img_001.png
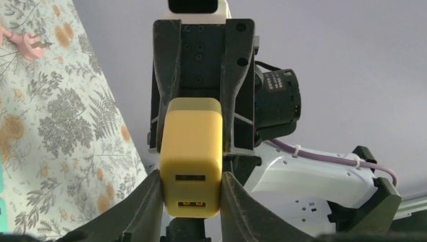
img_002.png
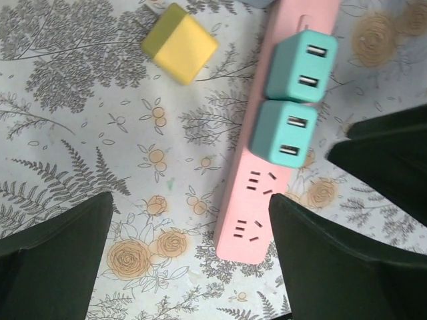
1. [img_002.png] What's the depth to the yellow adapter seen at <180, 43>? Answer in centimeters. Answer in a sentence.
Seen from the camera, the yellow adapter seen at <180, 43> lies at a depth of 20.4 centimetres.
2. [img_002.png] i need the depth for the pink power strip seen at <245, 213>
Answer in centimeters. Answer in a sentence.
The camera sees the pink power strip seen at <245, 213> at a depth of 23.7 centimetres.
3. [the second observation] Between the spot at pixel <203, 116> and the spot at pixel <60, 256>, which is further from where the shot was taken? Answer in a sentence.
Comparing the spot at pixel <60, 256> with the spot at pixel <203, 116>, the object at greater depth is the spot at pixel <203, 116>.
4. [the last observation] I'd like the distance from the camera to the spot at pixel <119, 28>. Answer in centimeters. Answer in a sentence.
The distance from the camera to the spot at pixel <119, 28> comes out to 21.9 centimetres.
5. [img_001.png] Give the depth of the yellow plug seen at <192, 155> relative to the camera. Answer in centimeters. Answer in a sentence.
The camera is separated from the yellow plug seen at <192, 155> by 12.4 centimetres.
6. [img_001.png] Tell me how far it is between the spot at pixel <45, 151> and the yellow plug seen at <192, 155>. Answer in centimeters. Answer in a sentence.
The spot at pixel <45, 151> and the yellow plug seen at <192, 155> sit about 35.3 centimetres from each other.
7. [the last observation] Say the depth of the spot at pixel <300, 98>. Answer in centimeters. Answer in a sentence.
The spot at pixel <300, 98> has a depth from the camera of 17.9 centimetres.
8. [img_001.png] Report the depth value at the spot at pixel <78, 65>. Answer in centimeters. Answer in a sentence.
The camera is separated from the spot at pixel <78, 65> by 57.1 centimetres.
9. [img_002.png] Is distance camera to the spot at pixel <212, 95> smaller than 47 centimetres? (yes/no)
Yes
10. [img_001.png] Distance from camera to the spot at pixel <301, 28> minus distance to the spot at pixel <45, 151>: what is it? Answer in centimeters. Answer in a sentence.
The depth of the spot at pixel <301, 28> exceeds that of the spot at pixel <45, 151> by 29.6 centimetres.
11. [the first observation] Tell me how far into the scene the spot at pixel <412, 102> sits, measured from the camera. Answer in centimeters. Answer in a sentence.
The distance between the lens and the spot at pixel <412, 102> is 74.2 centimetres.
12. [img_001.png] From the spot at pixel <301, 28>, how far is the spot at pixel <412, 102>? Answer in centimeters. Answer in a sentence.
The spot at pixel <301, 28> and the spot at pixel <412, 102> sit about 31.5 centimetres from each other.
